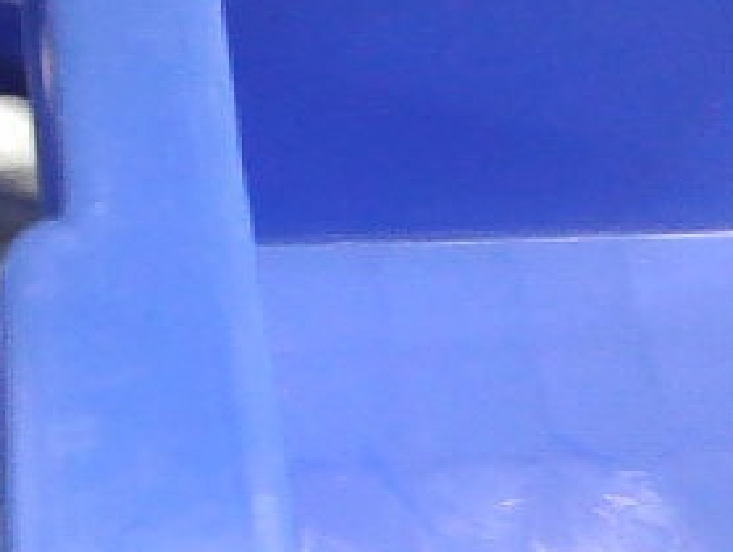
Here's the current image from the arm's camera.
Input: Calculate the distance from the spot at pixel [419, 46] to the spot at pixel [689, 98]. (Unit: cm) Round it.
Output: Close to 8 cm.
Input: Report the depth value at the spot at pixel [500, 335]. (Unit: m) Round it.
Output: That's 0.33 m.
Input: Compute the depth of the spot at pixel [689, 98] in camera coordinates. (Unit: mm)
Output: Looks like 313 mm.
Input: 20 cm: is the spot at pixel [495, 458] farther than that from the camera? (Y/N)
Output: Y
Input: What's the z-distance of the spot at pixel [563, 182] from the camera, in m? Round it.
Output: 0.33 m.
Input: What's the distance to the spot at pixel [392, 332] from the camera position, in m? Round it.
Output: Estimated at 0.33 m.
